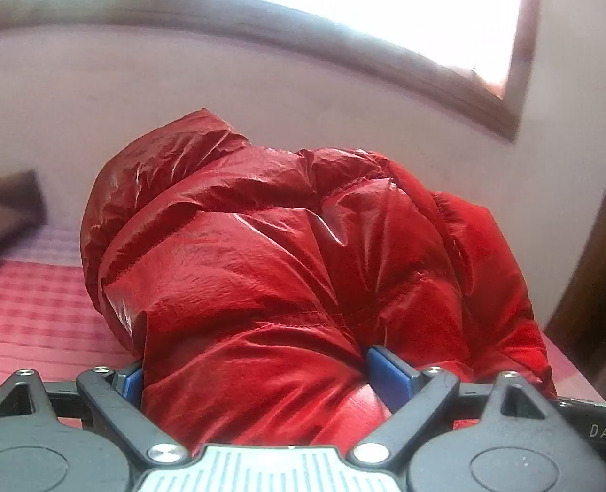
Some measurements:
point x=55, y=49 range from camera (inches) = 13.0
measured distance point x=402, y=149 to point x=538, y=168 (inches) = 13.7
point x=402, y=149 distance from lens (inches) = 20.6
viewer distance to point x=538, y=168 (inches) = 23.7
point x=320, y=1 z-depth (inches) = 16.6
